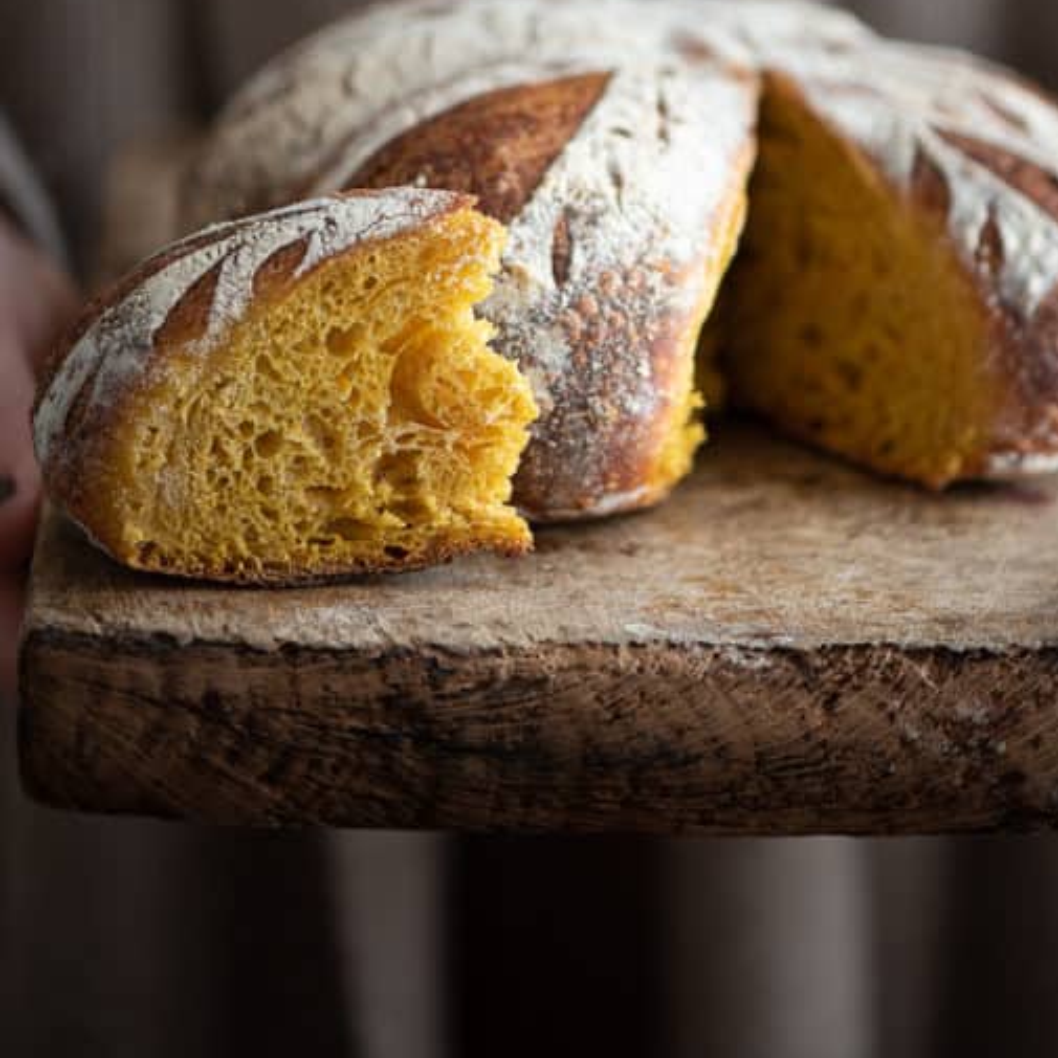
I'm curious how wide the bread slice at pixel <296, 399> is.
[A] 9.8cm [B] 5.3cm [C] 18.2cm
A
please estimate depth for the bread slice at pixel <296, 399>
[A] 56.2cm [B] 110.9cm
A
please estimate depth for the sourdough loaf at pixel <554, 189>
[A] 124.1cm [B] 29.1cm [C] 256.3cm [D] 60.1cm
D
